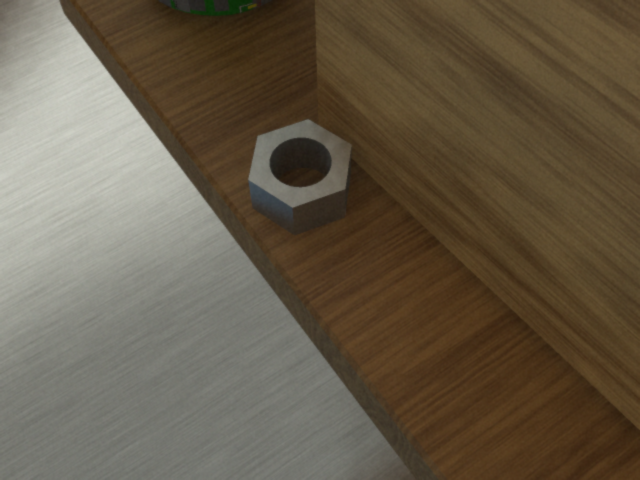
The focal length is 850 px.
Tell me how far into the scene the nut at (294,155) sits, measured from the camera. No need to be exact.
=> 353mm
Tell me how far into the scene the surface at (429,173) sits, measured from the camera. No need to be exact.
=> 312mm
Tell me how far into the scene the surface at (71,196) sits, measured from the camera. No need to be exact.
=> 1209mm
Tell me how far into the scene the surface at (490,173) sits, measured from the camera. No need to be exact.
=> 279mm
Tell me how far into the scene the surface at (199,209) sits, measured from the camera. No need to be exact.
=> 1194mm
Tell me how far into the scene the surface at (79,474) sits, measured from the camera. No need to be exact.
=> 996mm
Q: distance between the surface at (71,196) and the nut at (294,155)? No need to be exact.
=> 923mm
